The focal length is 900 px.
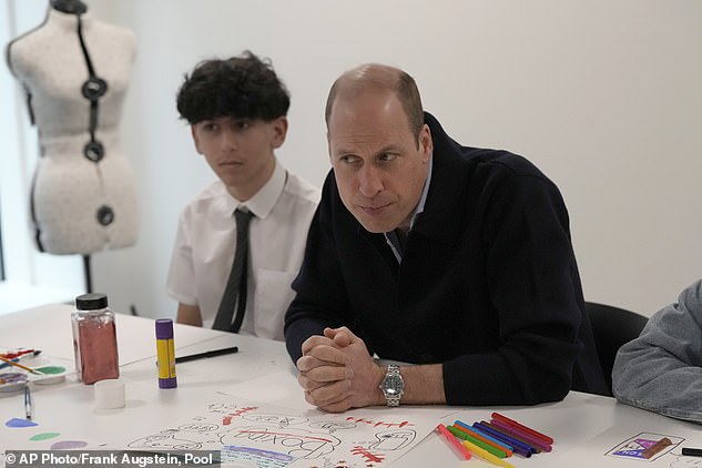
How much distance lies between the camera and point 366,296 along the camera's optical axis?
1927 millimetres

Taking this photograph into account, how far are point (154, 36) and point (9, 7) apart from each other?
65 cm

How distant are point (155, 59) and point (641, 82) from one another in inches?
90.9

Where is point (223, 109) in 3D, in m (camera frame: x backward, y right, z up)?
(-2.45, -0.35, 0.34)

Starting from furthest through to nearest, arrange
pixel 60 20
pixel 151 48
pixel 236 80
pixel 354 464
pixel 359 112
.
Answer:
1. pixel 151 48
2. pixel 60 20
3. pixel 236 80
4. pixel 359 112
5. pixel 354 464

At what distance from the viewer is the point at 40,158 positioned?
3.35 m

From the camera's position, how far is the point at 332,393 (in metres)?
1.60

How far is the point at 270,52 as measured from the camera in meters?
3.84

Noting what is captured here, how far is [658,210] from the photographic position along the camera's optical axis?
298 cm

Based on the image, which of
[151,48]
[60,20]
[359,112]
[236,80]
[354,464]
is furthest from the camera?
[151,48]

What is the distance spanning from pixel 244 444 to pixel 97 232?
214cm

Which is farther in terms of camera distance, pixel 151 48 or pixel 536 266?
pixel 151 48

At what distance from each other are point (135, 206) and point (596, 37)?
1.84 metres

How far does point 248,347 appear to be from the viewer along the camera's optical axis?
211cm

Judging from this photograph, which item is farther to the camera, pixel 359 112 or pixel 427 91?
pixel 427 91

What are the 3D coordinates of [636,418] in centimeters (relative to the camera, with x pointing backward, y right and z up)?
(-153, 48, -31)

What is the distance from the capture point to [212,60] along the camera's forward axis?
2.60 meters

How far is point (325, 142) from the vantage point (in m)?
3.76

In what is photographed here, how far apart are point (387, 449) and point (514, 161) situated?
0.67 meters

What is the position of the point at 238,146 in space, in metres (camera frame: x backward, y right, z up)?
(-2.46, -0.31, 0.24)

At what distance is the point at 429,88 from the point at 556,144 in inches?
21.5

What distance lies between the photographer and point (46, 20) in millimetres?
3303

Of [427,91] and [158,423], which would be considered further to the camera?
[427,91]
